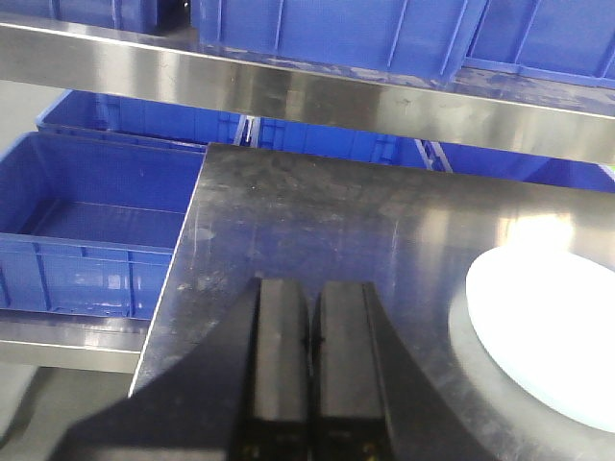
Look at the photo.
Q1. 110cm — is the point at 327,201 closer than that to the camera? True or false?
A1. true

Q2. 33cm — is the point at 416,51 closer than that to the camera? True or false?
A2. false

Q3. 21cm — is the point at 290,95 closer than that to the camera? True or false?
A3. false

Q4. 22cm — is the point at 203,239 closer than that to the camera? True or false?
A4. false

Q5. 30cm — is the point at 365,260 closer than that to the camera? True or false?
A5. false

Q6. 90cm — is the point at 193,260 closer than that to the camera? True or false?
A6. true

